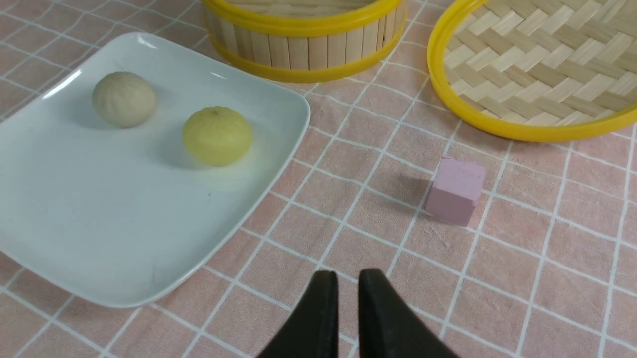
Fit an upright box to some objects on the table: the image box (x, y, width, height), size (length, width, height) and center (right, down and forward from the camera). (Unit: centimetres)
- pink cube: [425, 157, 61, 69]; [3.6, 3.4, 3.5]; [10.5, 1.2, 34.7] cm

